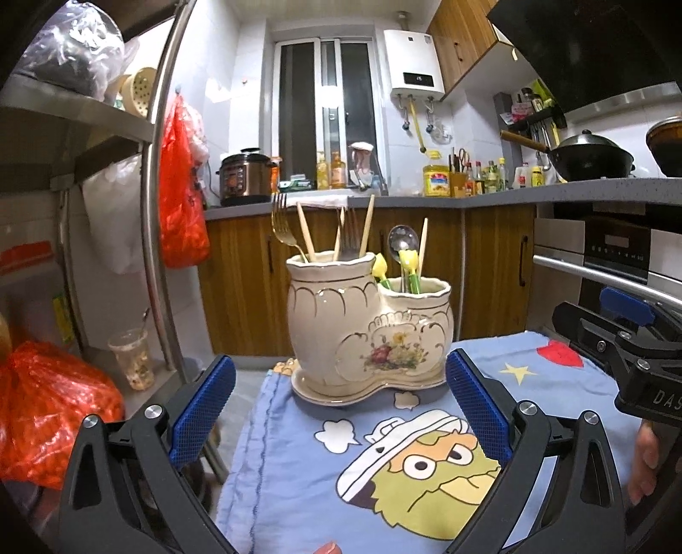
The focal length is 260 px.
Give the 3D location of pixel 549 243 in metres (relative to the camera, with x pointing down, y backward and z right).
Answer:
(-0.098, -0.519, 0.540)

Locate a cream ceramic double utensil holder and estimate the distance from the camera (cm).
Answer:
(366, 324), 22.5 cm

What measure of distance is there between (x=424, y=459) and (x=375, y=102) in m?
2.000

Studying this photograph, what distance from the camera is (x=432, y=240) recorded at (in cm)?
106.4

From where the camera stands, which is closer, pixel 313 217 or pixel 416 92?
pixel 313 217

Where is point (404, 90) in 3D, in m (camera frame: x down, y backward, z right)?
(-1.184, -1.274, 0.392)

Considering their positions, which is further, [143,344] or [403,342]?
[143,344]

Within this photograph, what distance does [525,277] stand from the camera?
2.079 ft

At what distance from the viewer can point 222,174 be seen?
1.084 meters

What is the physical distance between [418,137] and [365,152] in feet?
1.510

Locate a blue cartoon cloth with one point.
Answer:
(384,468)

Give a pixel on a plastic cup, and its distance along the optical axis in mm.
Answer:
[130,358], 295 mm

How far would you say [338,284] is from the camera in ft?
0.714

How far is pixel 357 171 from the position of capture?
131.0 centimetres

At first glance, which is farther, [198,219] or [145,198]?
[198,219]

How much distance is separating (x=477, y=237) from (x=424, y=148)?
850 millimetres

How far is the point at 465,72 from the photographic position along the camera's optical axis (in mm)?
964

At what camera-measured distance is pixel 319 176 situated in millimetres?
1534

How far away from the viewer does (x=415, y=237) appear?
1.040 feet

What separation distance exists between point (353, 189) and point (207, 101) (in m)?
1.029

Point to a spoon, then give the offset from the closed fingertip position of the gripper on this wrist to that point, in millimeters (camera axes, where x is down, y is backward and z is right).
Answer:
(403, 241), offset (-85, -185, 76)
